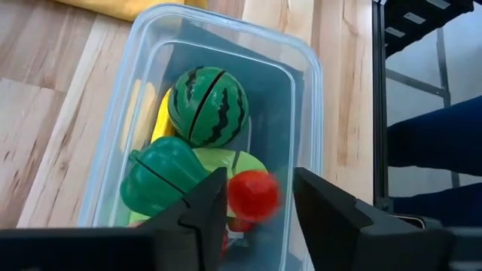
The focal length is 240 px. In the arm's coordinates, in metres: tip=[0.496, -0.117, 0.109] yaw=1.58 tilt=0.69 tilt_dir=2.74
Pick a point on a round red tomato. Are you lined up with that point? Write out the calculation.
Round red tomato: pixel (254, 196)
Going straight down, the gripper lands at: (245, 185)
Error right in the picture ≈ 0.005 m
Error up in the picture ≈ -0.006 m
Picture right, in the arm's axes = (cos(yaw), sin(yaw)) = (cos(1.58), sin(1.58)) = (-0.009, 1.000)
Picture up, in the arm's axes = (-sin(yaw), cos(yaw)) = (-1.000, -0.009)
Move = error right × picture right + error up × picture up = 0.005 × (-0.009, 1.000) + (-0.006) × (-1.000, -0.009) = (0.006, 0.005) m
New position = tip + move = (0.496, -0.117) + (0.006, 0.005) = (0.502, -0.112) m
Distance to move = √(0.006² + 0.005²) = 0.008 m
Lined up (within 0.02 m)? 0.008 < 0.02, so yes
